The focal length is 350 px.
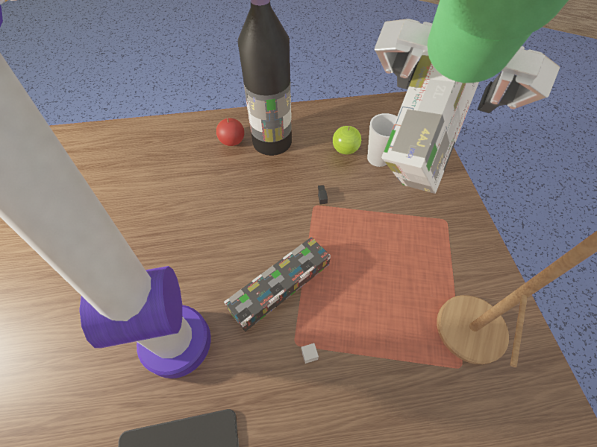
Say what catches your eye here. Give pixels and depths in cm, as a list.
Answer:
- cup [377, 140]: 68.6 cm
- plug [322, 194]: 69.2 cm
- cube [310, 353]: 52.7 cm
- box [277, 283]: 56.9 cm

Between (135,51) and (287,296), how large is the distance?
2.166 metres

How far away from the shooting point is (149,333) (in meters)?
0.387

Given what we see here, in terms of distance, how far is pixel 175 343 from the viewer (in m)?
0.478

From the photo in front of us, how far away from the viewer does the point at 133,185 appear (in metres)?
0.726

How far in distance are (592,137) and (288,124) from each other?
1803 millimetres

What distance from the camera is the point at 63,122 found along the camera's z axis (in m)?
1.804

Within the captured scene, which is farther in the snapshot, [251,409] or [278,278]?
[278,278]

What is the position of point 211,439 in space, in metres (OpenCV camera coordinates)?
(-0.117, 0.293, 0.478)

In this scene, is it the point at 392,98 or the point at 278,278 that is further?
the point at 392,98

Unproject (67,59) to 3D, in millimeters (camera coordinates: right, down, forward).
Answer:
(-1370, -976, 2099)

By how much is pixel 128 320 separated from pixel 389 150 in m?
0.316

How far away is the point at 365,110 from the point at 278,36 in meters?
0.339

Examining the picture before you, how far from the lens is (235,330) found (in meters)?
0.566

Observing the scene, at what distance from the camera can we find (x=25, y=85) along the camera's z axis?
6.453 ft

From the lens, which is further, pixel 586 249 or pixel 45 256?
pixel 586 249

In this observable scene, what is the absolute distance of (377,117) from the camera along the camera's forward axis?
70.3 cm

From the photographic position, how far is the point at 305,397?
0.514m
